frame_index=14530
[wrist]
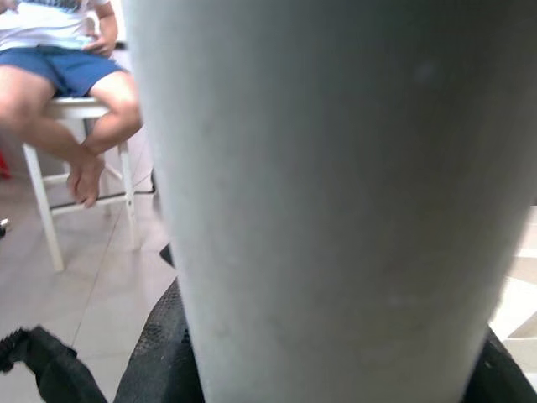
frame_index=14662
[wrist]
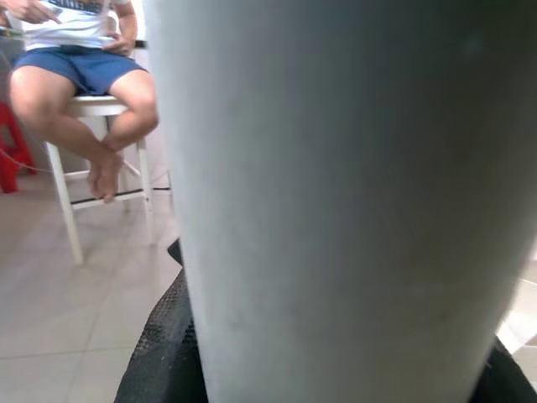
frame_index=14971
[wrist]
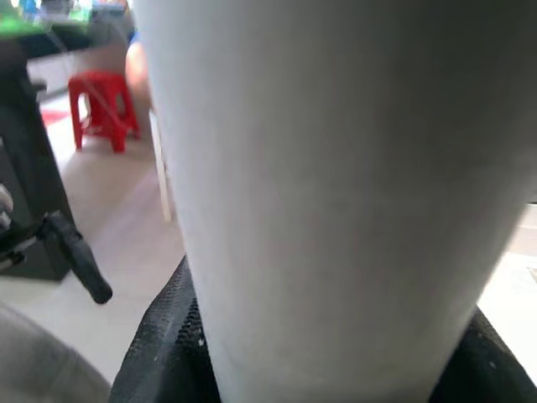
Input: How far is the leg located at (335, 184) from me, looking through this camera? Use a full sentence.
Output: The camera's distance to the leg located at (335, 184) comes out to 4.9 cm.
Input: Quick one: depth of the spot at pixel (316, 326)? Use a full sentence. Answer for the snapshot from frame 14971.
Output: The estimated depth of the spot at pixel (316, 326) from the camera is 6.0 cm.
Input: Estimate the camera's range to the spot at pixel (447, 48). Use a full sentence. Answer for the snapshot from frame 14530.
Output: The spot at pixel (447, 48) has a depth from the camera of 3.9 cm.
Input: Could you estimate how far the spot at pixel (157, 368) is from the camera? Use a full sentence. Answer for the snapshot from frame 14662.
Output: The camera sees the spot at pixel (157, 368) at a depth of 6.0 cm.
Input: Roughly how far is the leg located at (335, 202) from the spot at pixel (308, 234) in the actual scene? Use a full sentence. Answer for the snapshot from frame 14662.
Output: distance from the leg located at (335, 202) to the spot at pixel (308, 234) is roughly 0.6 cm
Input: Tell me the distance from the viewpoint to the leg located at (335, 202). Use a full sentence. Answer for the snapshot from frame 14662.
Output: The camera's distance to the leg located at (335, 202) comes out to 4.8 cm.
